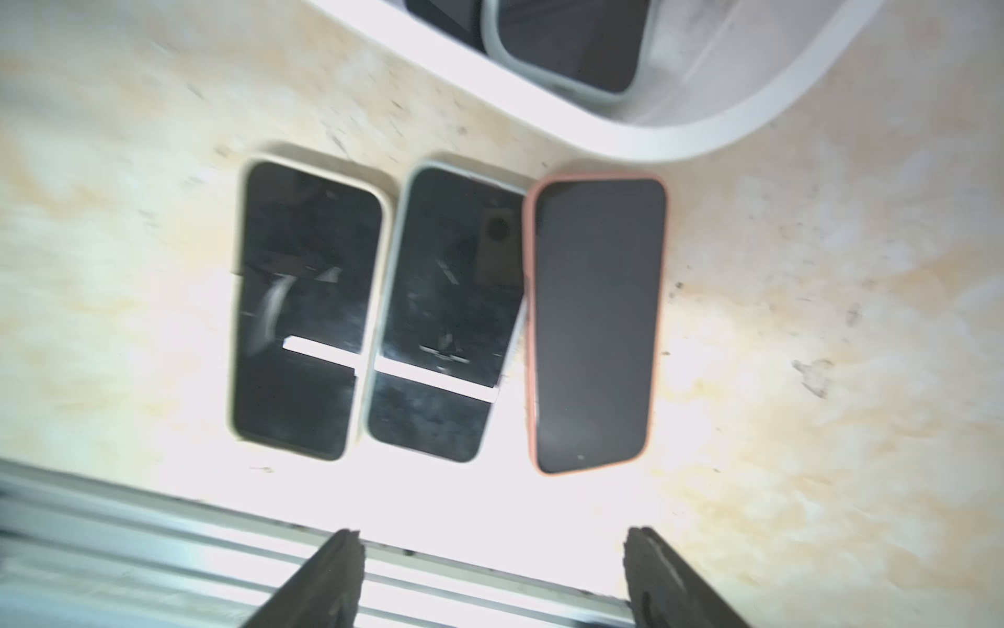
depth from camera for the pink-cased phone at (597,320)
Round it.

Its depth is about 8 in.

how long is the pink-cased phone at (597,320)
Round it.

I make the pink-cased phone at (597,320) about 6 in.

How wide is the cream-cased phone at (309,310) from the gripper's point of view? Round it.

Looks like 3 in.

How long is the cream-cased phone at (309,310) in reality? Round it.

Approximately 6 in.

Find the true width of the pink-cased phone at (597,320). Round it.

I'd say 3 in.

